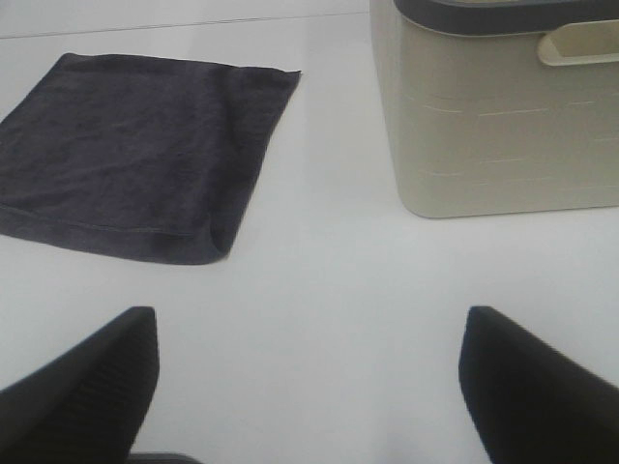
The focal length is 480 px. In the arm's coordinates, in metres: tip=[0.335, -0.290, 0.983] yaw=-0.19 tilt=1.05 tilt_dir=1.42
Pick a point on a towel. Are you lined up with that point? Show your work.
Towel: at (131, 149)
Spot straight below the gripper: below the picture
Gap right in the picture ~ -0.188 m
Gap up in the picture ~ 0.318 m
Picture right, in the arm's axes = (cos(yaw), sin(yaw)) = (cos(-0.19), sin(-0.19)) = (0.982, -0.189)
Picture up, in the arm's axes = (-sin(yaw), cos(yaw)) = (0.189, 0.982)
Move = gap right * picture right + gap up * picture up = -0.188 * (0.982, -0.189) + 0.318 * (0.189, 0.982) = (-0.125, 0.348) m
Target = tip + move = (0.335, -0.290) + (-0.125, 0.348) = (0.210, 0.058) m
Distance to move = sqrt((-0.125)**2 + 0.348**2) = 0.370 m
Lined up (within 0.02 m)? 0.370 >= 0.02, so no
